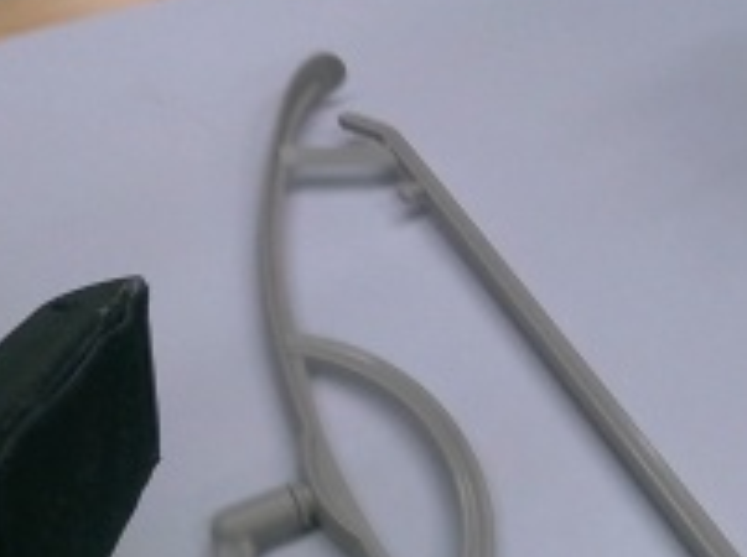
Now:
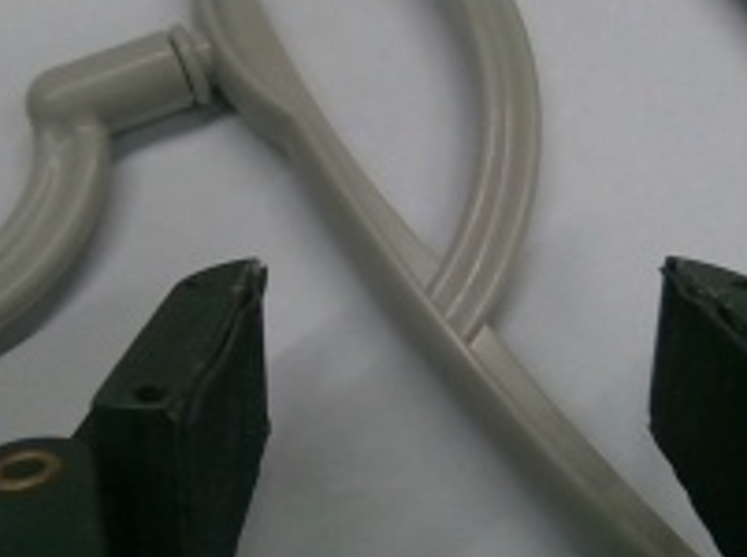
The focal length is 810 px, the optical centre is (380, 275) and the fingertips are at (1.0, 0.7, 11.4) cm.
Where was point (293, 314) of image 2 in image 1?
out of view
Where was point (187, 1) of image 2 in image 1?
[297, 467]
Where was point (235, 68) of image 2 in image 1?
[324, 504]
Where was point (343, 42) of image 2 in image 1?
[382, 484]
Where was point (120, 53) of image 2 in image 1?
[262, 497]
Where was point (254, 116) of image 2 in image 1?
[334, 533]
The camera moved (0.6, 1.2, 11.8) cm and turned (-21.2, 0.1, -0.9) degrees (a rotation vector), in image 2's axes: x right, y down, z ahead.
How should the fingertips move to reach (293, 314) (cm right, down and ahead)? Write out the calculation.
Match in image 1: out of view, so can't triangulate
Estimated depth ≈ 12.4 cm
Right of the camera = (x - centre x) * depth / focal length = (293 - 380) * 12.4 / 810 = -1.3 cm
Down from the camera = (y - centre y) * depth / focal length = (314 - 275) * 12.4 / 810 = 0.6 cm
From the fingertips = (right, down, depth) - fingertips = (-1.3, 0.6, 12.4) - (1.0, 0.7, 11.4) = (-2.3, -0.1, 1.0) cm
Between the fingers? maybe
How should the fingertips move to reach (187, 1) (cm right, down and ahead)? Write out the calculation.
Match in image 1: (297, 467)
Lens distortion: small
Without the rotation = (297, 467) rotated by (21.2, -0.1, 0.9) degrees = (296, 162)
Shift in y = 162 - 1 = 161 px
Pixels from centre = 162 - 275 = -113 px
Depth = (focal length * move down - pixels from centre * move ahead) / shift = (810 * 1.2 - (-113) * 11.8) / 161 = (972 - (-1333.4)) / 161 = 2305.4 / 161 = 14.3 cm
Right of the camera = (x - centre x) * depth / focal length = (187 - 380) * 14.3 / 810 = -3.4 cm
Down from the camera = (y - centre y) * depth / focal length = (1 - 275) * 14.3 / 810 = -4.8 cm
From the fingertips = (right, down, depth) - fingertips = (-3.4, -4.8, 14.3) - (1.0, 0.7, 11.4) = (-4.4, -5.5, 2.9) cm
Between the fingers? no
